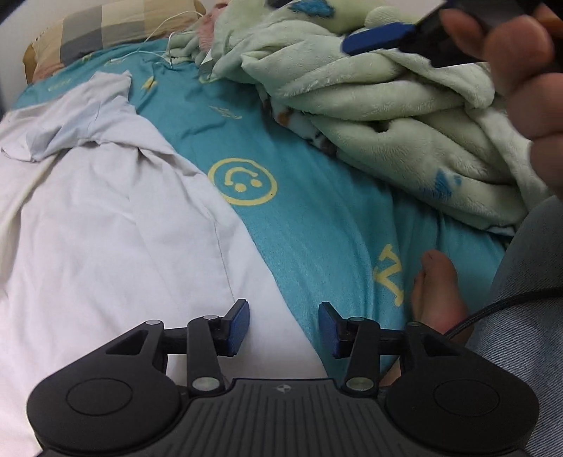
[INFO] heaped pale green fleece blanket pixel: (404, 116)
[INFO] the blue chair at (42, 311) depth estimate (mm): No blue chair visible
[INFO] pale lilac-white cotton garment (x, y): (105, 218)
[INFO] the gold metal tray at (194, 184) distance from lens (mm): Gold metal tray not visible
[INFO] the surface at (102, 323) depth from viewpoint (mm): 134
